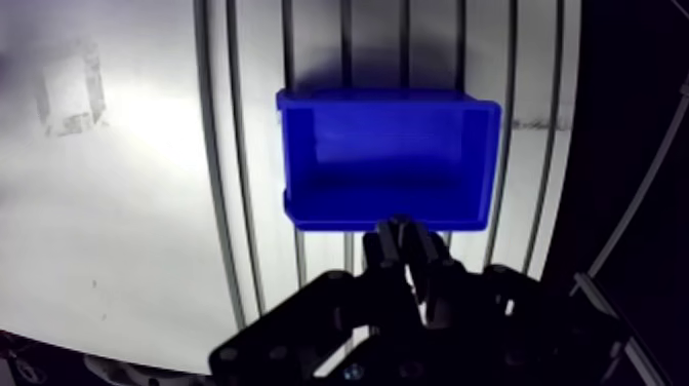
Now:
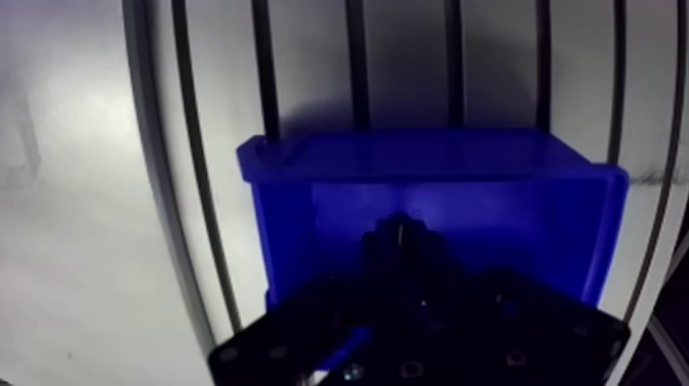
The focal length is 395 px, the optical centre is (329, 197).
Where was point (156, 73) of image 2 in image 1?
[210, 47]
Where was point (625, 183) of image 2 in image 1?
[498, 110]
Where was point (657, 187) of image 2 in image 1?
[544, 131]
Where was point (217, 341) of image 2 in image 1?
[233, 247]
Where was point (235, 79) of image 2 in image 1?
[267, 54]
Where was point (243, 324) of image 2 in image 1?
[256, 230]
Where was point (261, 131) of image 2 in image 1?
[283, 85]
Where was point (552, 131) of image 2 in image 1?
[465, 92]
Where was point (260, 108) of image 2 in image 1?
[283, 73]
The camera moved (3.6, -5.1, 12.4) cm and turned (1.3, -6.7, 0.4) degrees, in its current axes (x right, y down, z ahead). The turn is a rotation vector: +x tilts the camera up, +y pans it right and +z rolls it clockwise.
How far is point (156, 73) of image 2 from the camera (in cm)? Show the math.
Same point in image 1: (210, 47)
Lens distortion: too large to triangulate
Depth by eye ≈ 21.3 cm
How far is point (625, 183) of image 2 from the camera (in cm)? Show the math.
Same point in image 1: (498, 110)
Lens distortion: too large to triangulate
Depth by eye ≈ 11.9 cm
